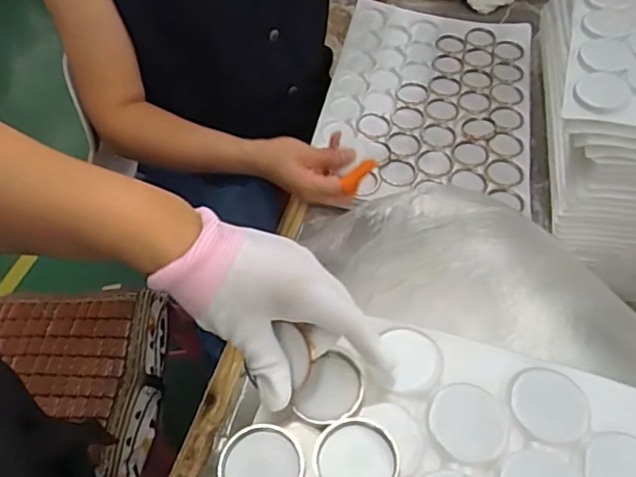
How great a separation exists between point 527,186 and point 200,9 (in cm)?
49.1

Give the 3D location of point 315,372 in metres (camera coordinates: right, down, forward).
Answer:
(-0.001, 0.088, 0.380)

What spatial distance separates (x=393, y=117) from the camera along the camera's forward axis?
2.848 feet

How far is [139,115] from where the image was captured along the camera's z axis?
28.54 inches

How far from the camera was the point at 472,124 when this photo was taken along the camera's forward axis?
2.786ft

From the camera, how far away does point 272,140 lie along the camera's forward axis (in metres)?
0.645

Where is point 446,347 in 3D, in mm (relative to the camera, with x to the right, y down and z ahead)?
(90, 76, 403)

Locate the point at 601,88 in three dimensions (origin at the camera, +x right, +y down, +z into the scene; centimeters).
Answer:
(28.5, -15.1, 57.2)

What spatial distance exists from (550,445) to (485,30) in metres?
0.818

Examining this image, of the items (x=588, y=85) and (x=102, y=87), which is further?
(x=102, y=87)

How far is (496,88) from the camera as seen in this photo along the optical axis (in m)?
0.902

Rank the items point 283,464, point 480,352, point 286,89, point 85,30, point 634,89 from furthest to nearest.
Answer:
point 286,89, point 85,30, point 634,89, point 480,352, point 283,464

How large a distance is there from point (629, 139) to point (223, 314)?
0.452 metres

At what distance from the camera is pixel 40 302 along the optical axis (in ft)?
3.084

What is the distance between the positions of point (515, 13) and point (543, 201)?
0.499m

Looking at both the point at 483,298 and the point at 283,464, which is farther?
the point at 483,298

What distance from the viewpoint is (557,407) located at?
14.48 inches

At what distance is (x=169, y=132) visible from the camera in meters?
0.709

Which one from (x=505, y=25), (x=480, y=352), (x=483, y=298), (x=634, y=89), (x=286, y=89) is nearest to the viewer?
(x=480, y=352)

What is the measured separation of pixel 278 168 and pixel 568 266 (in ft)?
1.049

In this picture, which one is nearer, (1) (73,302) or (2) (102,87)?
(2) (102,87)

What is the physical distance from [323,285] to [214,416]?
34.1cm

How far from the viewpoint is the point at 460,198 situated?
59.5 centimetres
